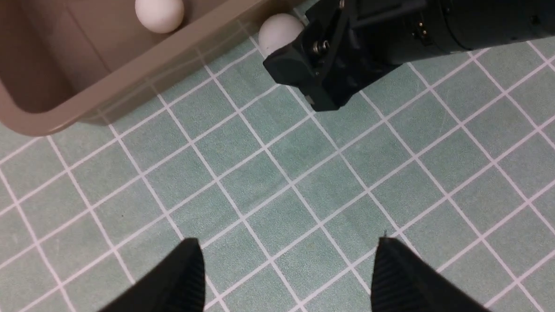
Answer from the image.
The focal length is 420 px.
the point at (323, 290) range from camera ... 32 centimetres.
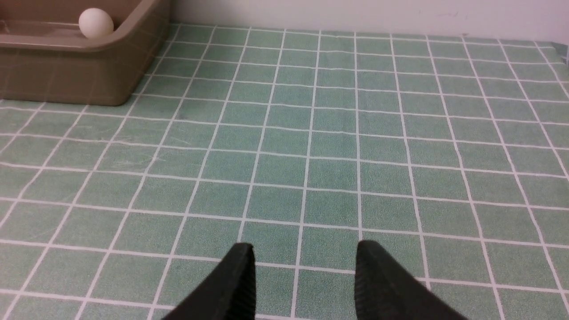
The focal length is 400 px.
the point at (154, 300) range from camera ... 28 centimetres.
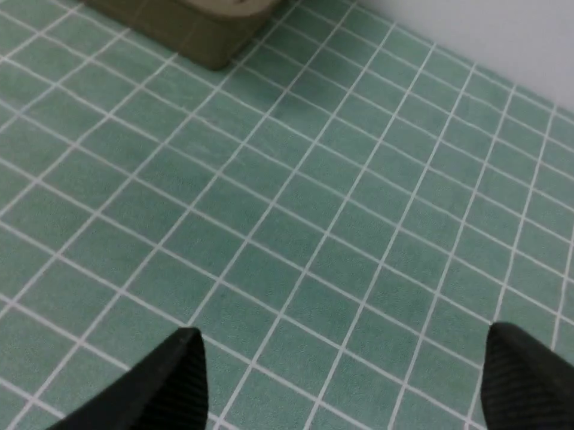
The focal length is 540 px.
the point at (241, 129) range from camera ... 46 centimetres.
